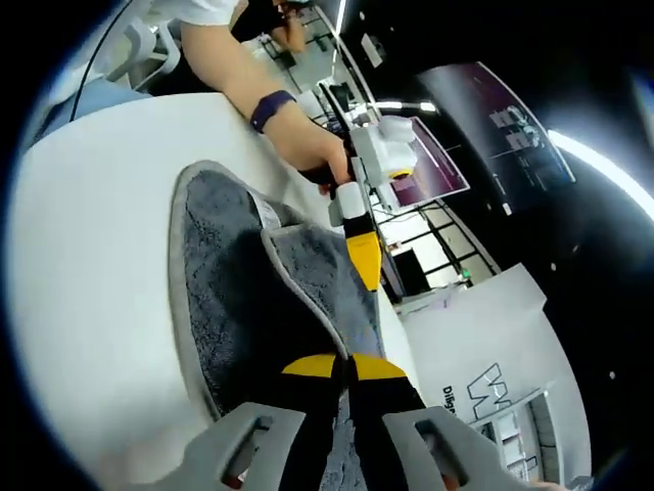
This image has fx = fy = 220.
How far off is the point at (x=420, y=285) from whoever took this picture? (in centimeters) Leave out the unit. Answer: 356.6
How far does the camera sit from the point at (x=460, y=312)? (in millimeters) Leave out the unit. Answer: 2443
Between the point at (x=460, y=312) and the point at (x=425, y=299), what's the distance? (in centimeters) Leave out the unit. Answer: 53.2
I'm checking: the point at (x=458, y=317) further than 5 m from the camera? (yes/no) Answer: No
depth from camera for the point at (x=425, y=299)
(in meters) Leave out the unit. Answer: 2.546
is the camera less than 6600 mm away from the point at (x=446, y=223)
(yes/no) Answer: Yes
